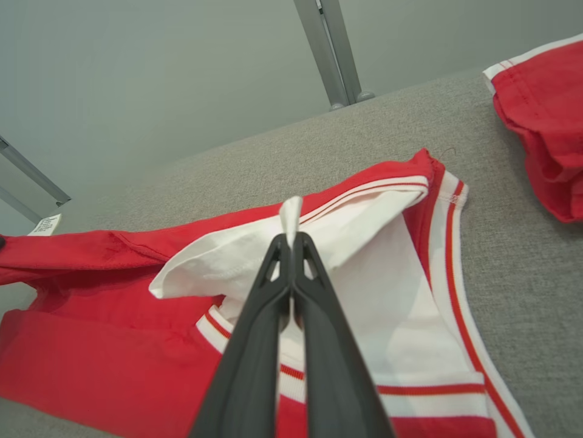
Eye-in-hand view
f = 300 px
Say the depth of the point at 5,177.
71.8 centimeters.
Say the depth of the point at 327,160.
28.1 centimeters.
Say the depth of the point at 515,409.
12.0 centimeters.
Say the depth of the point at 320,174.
26.8 centimeters.
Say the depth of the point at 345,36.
52.6 centimeters.
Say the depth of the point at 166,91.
61.8 centimeters.
